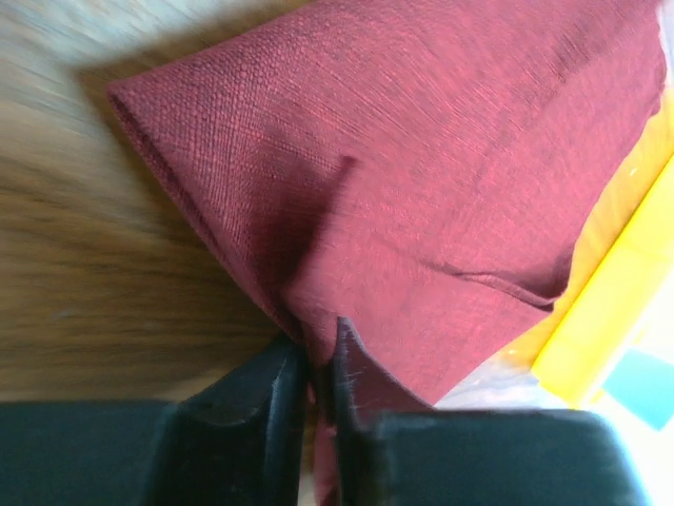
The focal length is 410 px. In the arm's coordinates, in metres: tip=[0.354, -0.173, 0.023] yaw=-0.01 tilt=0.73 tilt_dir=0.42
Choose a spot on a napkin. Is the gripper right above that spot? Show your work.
Napkin: at (421, 179)
Going straight down, the gripper lands at: (314, 318)
Error right in the picture ≈ 0.051 m
Error up in the picture ≈ 0.043 m
Picture right, in the arm's axes = (cos(yaw), sin(yaw)) = (cos(-0.01), sin(-0.01)) = (1.000, -0.010)
Picture up, in the arm's axes = (-sin(yaw), cos(yaw)) = (0.010, 1.000)
Move = error right * picture right + error up * picture up = 0.051 * (1.000, -0.010) + 0.043 * (0.010, 1.000) = (0.051, 0.042) m
Target = tip + move = (0.354, -0.173) + (0.051, 0.042) = (0.405, -0.131) m
Distance to move = sqrt(0.051^2 + 0.042^2) = 0.066 m
Lined up (within 0.02 m)? 0.066 >= 0.02, so no
